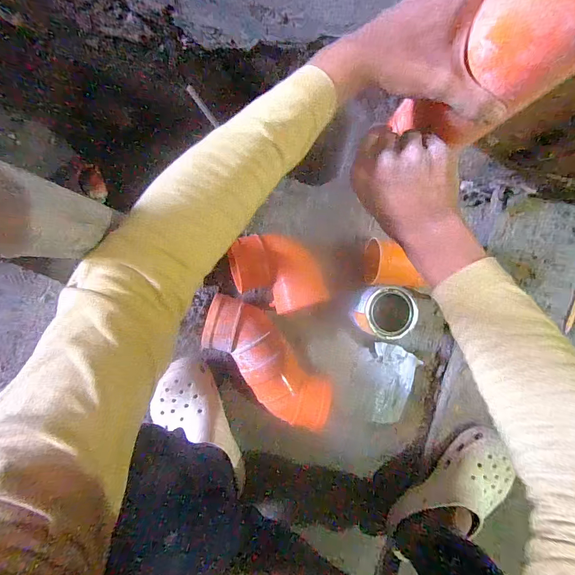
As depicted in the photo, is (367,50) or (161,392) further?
(161,392)

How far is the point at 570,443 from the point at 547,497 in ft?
0.13

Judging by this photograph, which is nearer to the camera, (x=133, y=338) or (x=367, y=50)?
(x=133, y=338)

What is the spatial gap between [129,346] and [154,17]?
0.64 meters

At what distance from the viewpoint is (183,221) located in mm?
239

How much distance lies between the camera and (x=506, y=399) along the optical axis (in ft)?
0.86

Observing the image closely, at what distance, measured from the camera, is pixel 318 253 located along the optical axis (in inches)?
22.75

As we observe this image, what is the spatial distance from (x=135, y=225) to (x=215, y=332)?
0.30 meters

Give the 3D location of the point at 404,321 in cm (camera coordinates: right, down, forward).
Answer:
(18.4, 5.5, 54.4)

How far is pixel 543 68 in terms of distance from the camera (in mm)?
219

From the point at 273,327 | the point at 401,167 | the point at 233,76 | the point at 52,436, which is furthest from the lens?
the point at 233,76

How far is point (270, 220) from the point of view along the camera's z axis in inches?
23.65

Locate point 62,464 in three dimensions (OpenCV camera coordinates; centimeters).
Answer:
(-11.0, 8.6, 16.4)

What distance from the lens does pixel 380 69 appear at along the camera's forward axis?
0.25 metres

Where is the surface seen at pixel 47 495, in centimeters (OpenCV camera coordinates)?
(-11.1, 9.6, 15.7)

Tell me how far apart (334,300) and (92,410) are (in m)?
0.45

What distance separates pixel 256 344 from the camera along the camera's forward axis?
0.53m

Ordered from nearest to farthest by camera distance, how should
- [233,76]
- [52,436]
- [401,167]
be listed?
[52,436] → [401,167] → [233,76]

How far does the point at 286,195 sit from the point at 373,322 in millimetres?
275

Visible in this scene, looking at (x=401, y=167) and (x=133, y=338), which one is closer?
(x=133, y=338)

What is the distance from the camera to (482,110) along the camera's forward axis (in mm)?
258

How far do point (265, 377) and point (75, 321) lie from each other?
36.6cm

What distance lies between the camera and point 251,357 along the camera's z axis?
533mm
